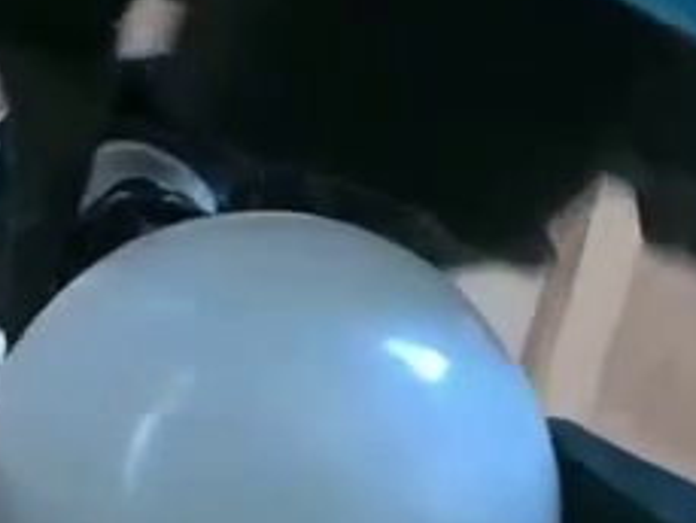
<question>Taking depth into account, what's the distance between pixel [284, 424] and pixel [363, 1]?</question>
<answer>39 mm.</answer>
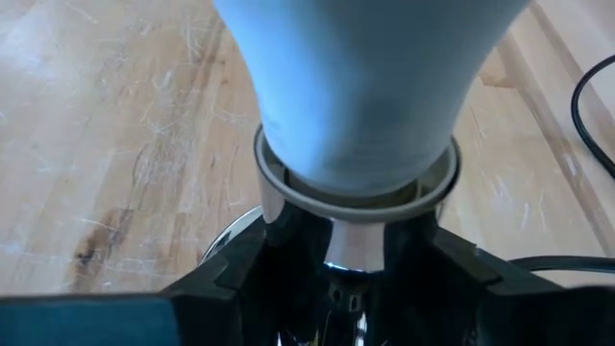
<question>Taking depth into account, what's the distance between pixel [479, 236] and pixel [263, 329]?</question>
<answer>120 mm.</answer>
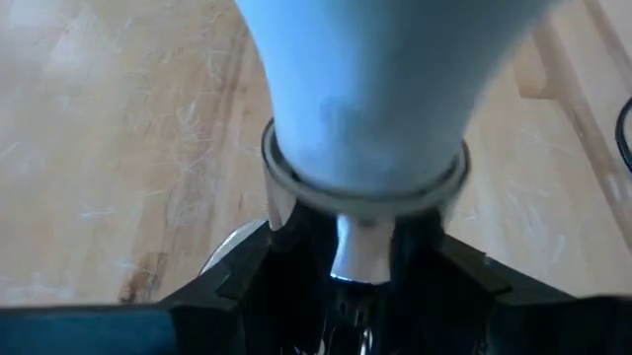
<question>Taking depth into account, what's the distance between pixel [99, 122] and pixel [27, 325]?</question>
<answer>186 mm.</answer>
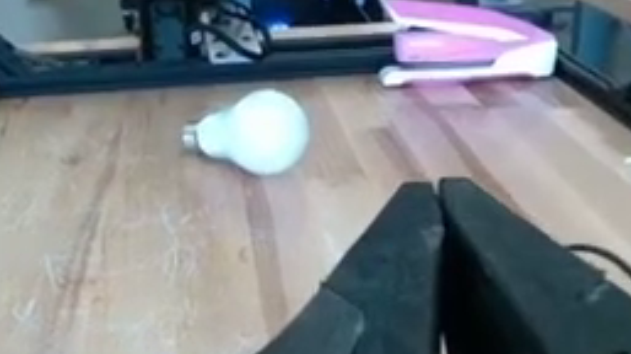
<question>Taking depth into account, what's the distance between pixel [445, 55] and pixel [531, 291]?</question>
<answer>665 mm.</answer>
